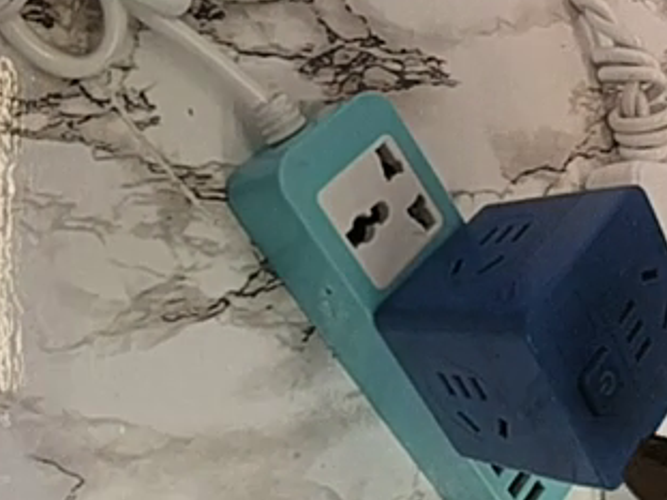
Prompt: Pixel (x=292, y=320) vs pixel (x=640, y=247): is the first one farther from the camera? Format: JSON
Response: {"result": true}

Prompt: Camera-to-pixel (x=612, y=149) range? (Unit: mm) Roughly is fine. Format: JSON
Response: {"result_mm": 327}

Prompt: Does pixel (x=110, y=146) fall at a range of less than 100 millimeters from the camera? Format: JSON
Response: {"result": false}

